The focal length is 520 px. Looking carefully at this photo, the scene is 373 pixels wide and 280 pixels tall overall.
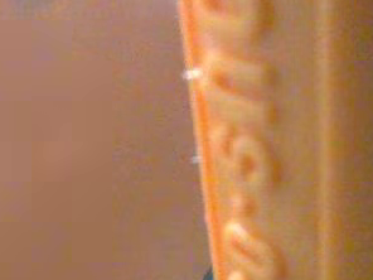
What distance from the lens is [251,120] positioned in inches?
2.25

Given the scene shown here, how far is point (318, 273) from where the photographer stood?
5.8 centimetres

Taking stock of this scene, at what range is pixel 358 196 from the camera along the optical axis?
0.050m

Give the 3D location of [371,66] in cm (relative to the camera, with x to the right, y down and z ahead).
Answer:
(1.7, -0.7, 4.7)

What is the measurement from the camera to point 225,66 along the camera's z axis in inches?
2.26

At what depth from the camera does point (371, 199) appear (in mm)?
50

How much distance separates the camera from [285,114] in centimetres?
5.4

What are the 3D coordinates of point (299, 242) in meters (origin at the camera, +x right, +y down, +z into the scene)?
(0.013, 0.012, 0.058)

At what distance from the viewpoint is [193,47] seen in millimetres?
62

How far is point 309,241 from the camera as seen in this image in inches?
2.24

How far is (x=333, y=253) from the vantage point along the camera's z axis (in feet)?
0.181

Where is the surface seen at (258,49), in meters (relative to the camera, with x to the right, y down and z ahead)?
(0.008, -0.009, 0.054)
